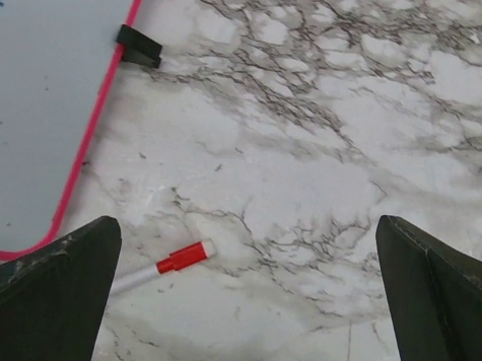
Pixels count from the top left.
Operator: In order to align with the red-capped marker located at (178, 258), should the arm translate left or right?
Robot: left
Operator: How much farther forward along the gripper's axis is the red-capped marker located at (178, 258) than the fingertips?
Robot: 6.4 cm
